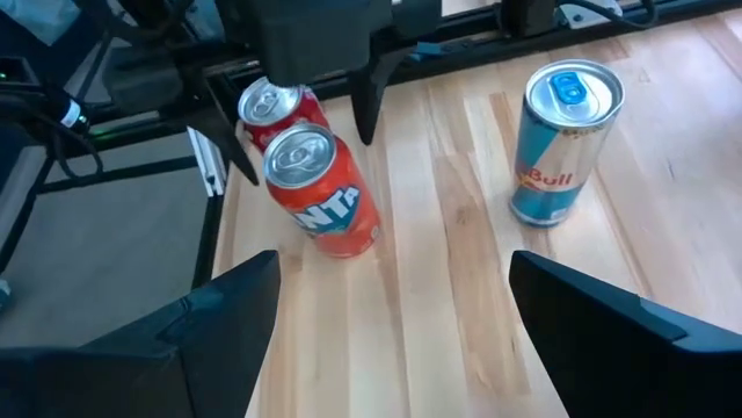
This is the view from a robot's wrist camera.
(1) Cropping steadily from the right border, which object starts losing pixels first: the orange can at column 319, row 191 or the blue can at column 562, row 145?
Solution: the blue can
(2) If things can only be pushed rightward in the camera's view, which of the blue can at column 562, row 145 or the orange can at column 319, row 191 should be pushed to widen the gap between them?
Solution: the blue can
